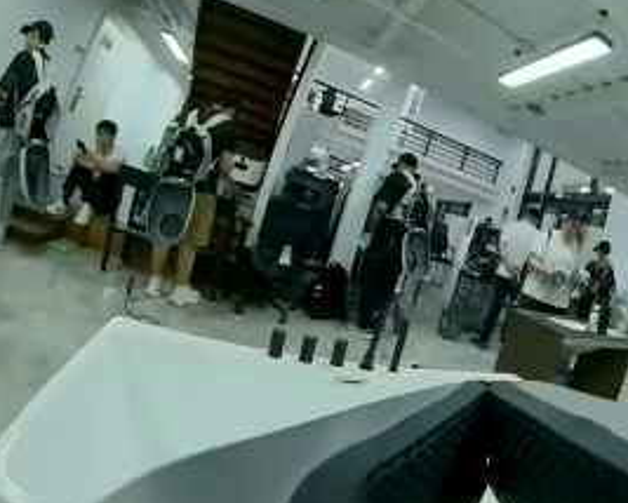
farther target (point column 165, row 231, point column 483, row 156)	point column 483, row 156
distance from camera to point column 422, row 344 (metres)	3.21
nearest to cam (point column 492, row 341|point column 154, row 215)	point column 154, row 215
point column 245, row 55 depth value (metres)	4.09
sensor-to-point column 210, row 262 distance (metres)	3.48
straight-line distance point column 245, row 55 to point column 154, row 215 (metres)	2.46
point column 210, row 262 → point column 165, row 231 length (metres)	0.85
